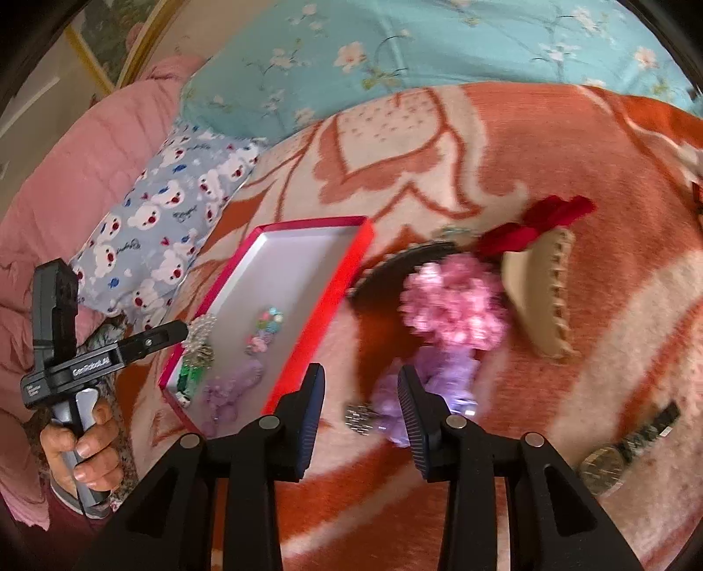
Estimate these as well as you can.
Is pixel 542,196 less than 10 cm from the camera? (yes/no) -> No
